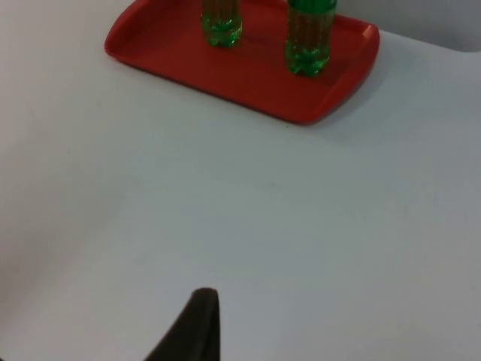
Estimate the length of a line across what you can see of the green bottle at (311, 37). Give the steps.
True size ≈ 5.5 cm
Endpoints: (287, 36), (328, 38)
Size in pixels = √((328 - 287)² + (38 - 36)²) = 41 px
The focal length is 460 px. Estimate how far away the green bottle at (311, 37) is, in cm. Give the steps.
Distance = focal length × true size / size in pixels = 460 × 5.5 / 41 = 61.7 cm
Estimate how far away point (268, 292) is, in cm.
43.3
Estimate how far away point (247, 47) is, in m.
0.693
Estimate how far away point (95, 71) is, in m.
0.665
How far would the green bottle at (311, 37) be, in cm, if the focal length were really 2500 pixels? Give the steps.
Distance = focal length × true size / size in pixels = 2500 × 5.5 / 41 = 335.4 cm
